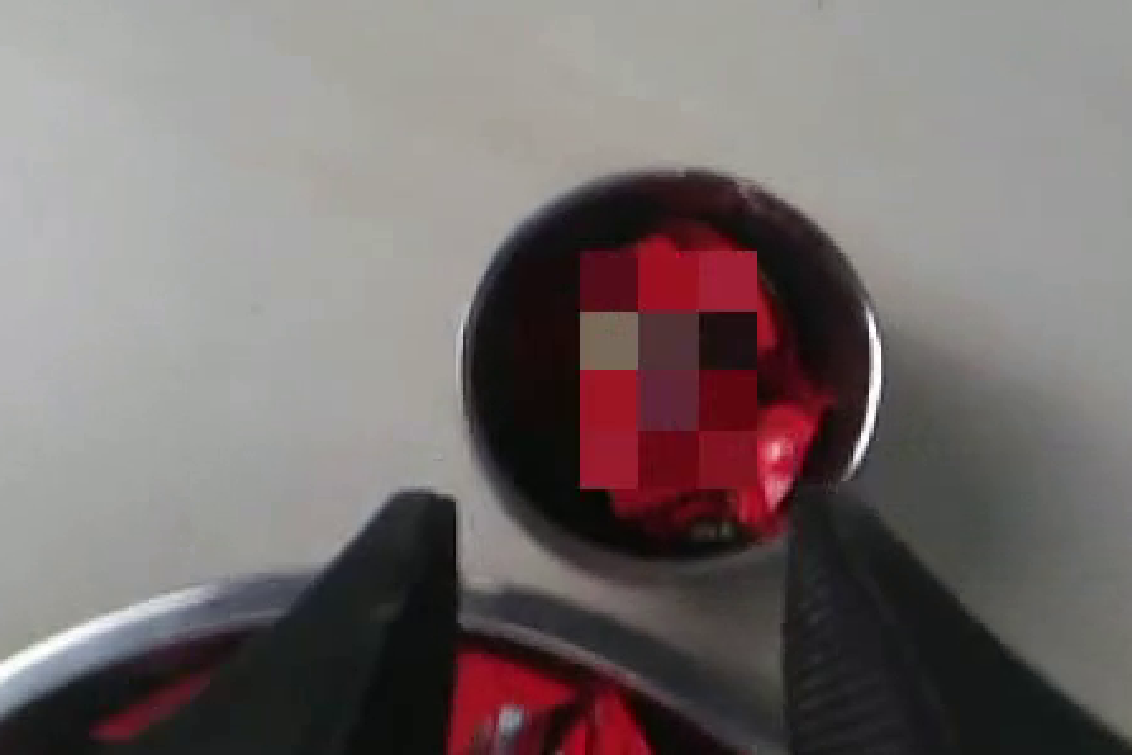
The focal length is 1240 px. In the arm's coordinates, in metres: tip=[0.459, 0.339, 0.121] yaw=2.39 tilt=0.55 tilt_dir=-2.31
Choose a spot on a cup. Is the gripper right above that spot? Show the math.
Cup: pixel (492, 429)
Going straight down, the gripper lands at: (620, 543)
Gap right in the picture ≈ -0.020 m
Gap up in the picture ≈ 0.017 m
Picture right, in the arm's axes = (cos(yaw), sin(yaw)) = (cos(2.39), sin(2.39)) = (-0.731, 0.683)
Picture up, in the arm's axes = (-sin(yaw), cos(yaw)) = (-0.683, -0.731)
Move = gap right * picture right + gap up * picture up = -0.020 * (-0.731, 0.683) + 0.017 * (-0.683, -0.731) = (0.003, -0.026) m
Target = tip + move = (0.459, 0.339) + (0.003, -0.026) = (0.462, 0.313) m
Distance to move = sqrt(0.003^2 + (-0.026)^2) = 0.026 m
Lined up (within 0.02 m)? 0.026 >= 0.02, so no
